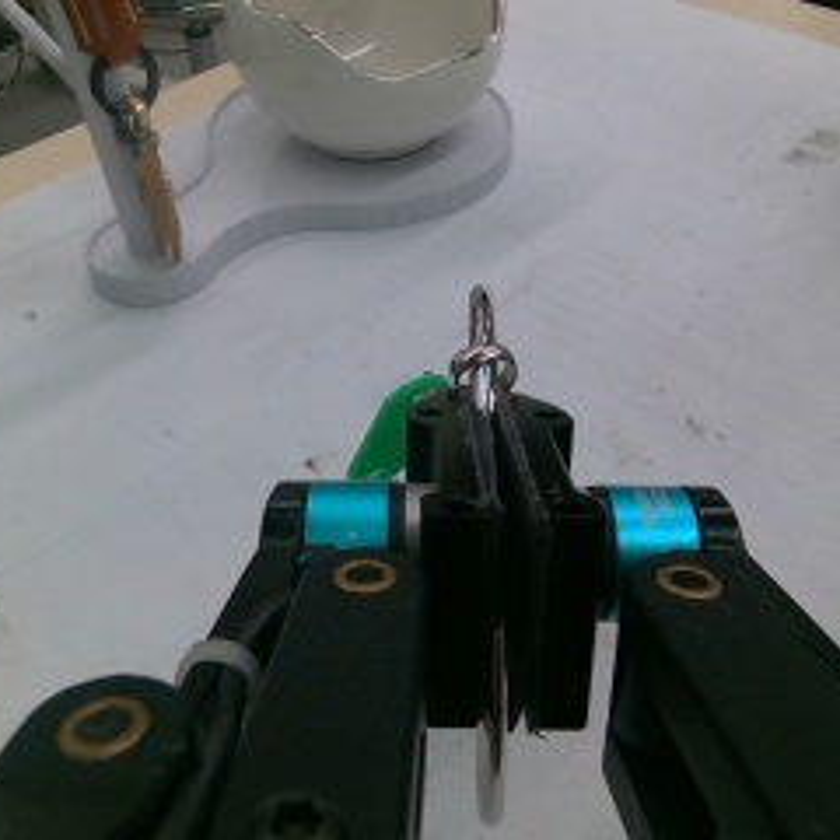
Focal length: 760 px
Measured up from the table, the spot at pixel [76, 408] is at 0.0 centimetres.
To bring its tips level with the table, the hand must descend 13.1 centimetres.
